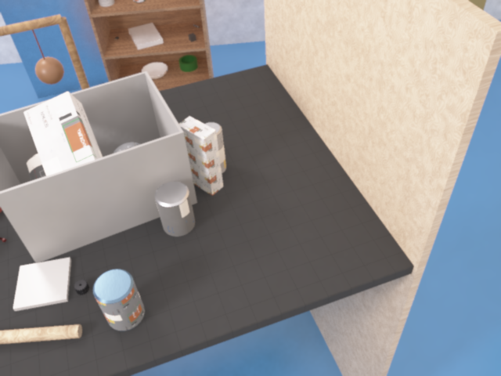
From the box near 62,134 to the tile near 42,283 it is 32 centimetres.
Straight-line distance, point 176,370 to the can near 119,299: 106 centimetres.
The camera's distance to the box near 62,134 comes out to 103 centimetres.
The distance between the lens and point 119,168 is 101 centimetres.
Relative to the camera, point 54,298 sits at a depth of 101 centimetres.
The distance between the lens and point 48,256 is 109 centimetres.
